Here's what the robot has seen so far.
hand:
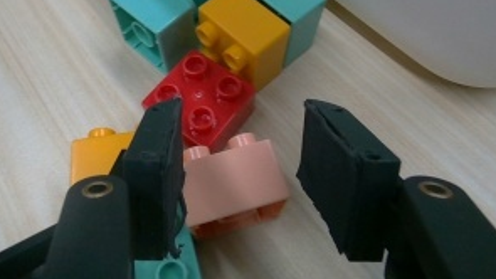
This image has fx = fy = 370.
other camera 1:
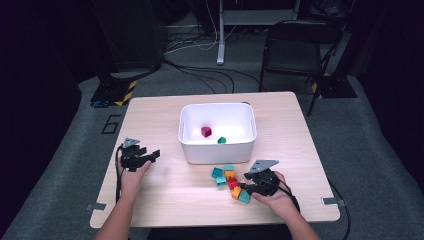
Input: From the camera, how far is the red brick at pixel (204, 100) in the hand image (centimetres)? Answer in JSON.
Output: {"estimate_cm": 13.5}
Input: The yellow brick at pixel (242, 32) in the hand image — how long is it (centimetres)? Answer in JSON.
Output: {"estimate_cm": 4.0}
